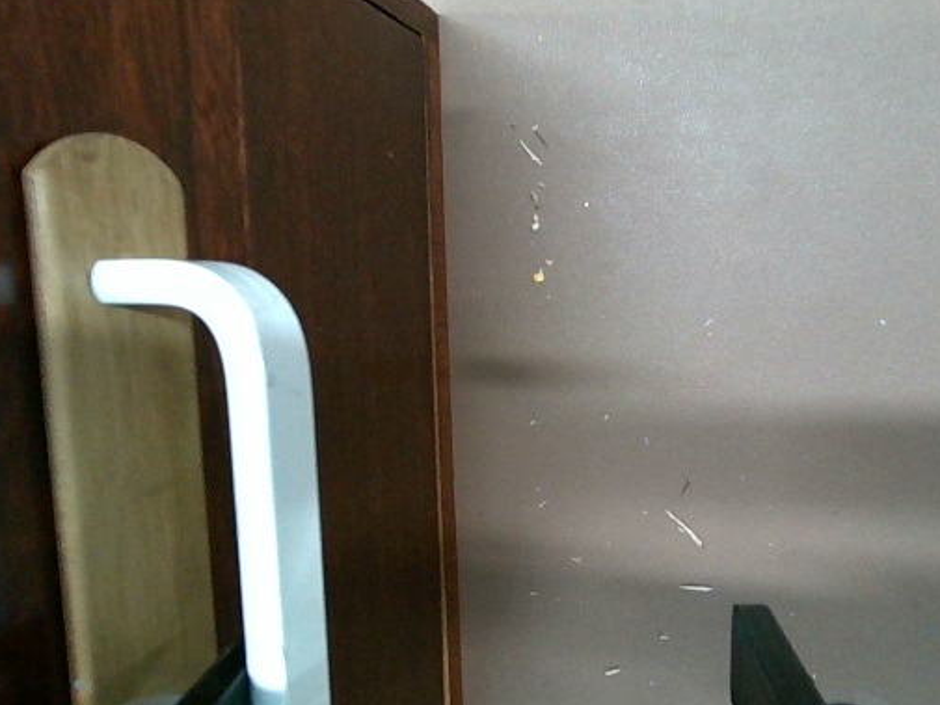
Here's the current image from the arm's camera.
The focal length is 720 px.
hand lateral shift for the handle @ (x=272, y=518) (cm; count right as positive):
-3.7
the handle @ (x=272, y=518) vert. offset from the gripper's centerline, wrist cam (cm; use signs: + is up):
+4.0
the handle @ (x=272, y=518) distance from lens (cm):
11.6
